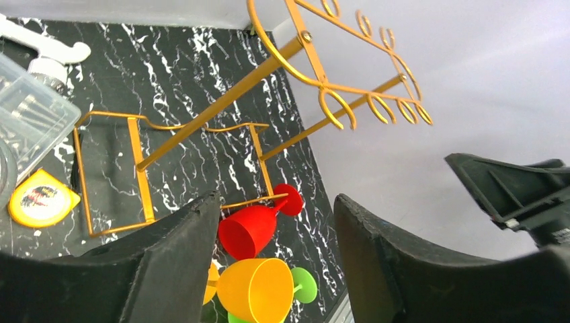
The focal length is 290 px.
Looking through the camera, the point at (x=345, y=82) is about 684 mm away.
The point at (x=364, y=126) has a depth from the camera of 691 mm.
Given the point at (x=142, y=57) and the point at (x=243, y=205), the farther one from the lens is the point at (x=243, y=205).
